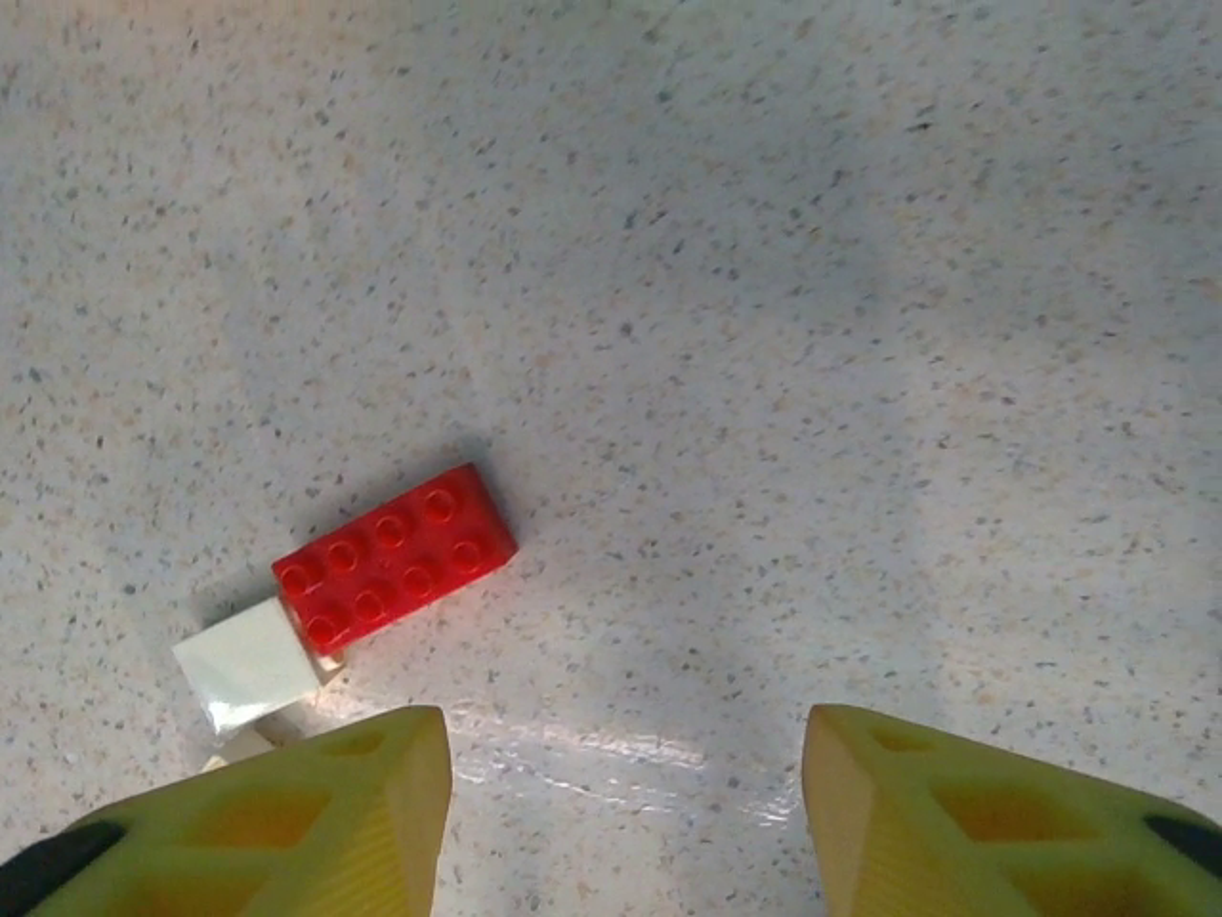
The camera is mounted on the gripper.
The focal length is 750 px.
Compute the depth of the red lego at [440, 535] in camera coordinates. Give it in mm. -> About 214 mm.
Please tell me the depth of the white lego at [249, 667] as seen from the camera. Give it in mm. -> Roughly 225 mm from the viewpoint.
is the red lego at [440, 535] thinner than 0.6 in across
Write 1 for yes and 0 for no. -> 0
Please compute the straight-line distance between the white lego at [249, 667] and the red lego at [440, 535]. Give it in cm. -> It's about 7.4 cm.
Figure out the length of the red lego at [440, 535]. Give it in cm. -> It's about 6.6 cm long.
